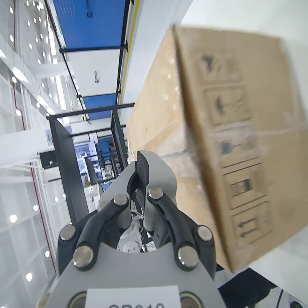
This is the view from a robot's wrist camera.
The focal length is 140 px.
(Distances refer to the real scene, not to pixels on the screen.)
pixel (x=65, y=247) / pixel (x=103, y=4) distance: 105.8 in.
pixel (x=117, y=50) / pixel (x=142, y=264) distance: 123.2 in.
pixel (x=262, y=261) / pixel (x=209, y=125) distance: 13.3 in.
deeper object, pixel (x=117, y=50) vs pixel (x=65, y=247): Pixel (x=117, y=50).
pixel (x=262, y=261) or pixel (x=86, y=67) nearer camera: Pixel (x=262, y=261).
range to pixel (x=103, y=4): 67.0 in.
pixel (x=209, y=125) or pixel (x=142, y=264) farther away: Pixel (x=209, y=125).
